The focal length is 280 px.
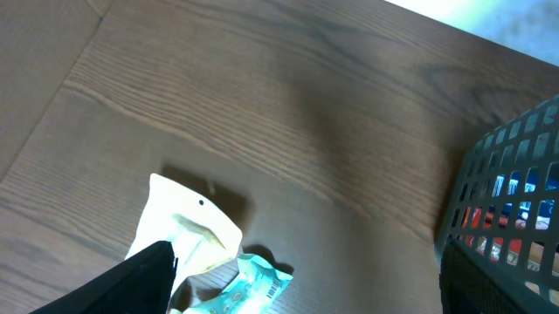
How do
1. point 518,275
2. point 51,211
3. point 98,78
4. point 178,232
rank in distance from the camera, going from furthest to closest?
point 98,78 > point 51,211 > point 178,232 > point 518,275

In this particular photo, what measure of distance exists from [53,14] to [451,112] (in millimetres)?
606

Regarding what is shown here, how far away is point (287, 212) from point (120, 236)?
24.1 centimetres

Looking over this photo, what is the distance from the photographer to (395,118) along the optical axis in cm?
44.6

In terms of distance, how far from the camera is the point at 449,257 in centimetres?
8.7

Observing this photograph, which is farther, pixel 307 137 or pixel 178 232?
pixel 307 137

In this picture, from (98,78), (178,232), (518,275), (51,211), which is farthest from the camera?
(98,78)

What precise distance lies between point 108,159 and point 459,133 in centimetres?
54.2

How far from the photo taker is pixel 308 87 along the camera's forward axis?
45.2cm

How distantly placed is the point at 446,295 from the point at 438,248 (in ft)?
1.190

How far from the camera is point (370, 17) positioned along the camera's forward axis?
0.481 meters

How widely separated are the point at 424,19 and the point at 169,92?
0.445 m

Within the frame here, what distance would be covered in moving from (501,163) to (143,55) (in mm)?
522

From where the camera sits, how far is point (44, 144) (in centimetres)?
42.3

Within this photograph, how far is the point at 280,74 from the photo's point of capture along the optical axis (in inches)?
17.92

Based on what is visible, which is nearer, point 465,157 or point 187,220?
point 187,220

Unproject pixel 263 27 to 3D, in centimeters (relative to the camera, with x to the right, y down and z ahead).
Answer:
(-3.0, -21.7, 47.1)

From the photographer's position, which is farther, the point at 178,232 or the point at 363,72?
the point at 363,72

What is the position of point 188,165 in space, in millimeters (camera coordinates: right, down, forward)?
(-139, 12, 423)

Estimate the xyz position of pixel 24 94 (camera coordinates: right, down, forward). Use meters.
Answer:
(-0.364, -0.089, 0.398)

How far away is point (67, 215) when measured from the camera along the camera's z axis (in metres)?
0.404

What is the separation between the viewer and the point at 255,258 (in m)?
0.374

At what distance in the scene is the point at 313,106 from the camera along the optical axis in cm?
44.6
